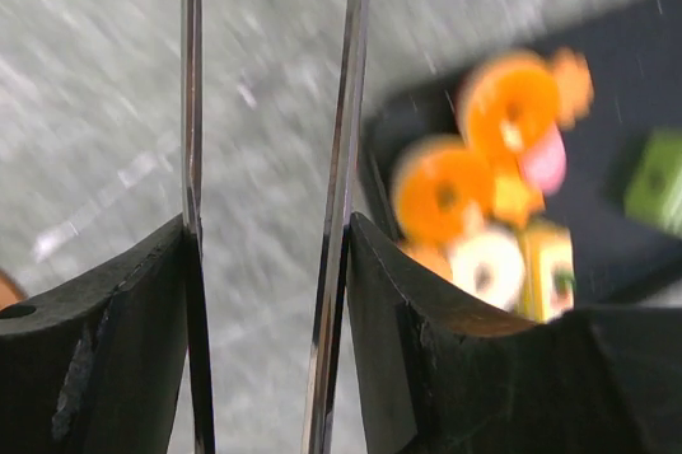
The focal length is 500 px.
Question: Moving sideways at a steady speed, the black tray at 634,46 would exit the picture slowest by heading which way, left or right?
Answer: Left

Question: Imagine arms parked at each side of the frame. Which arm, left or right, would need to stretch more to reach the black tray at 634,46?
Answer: Left

